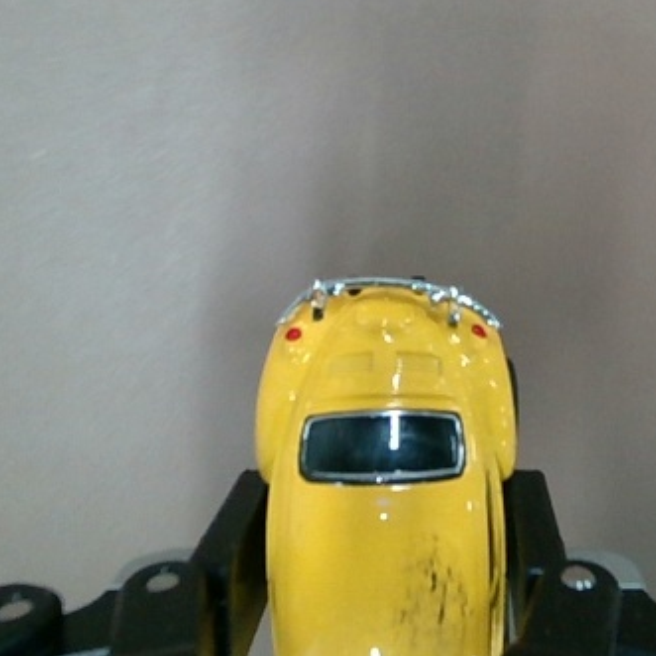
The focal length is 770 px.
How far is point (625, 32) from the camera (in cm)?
26.9
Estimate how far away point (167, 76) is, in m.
0.241
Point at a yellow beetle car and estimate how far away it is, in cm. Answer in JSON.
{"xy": [385, 405], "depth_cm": 12.9}
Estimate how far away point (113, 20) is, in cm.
23.7
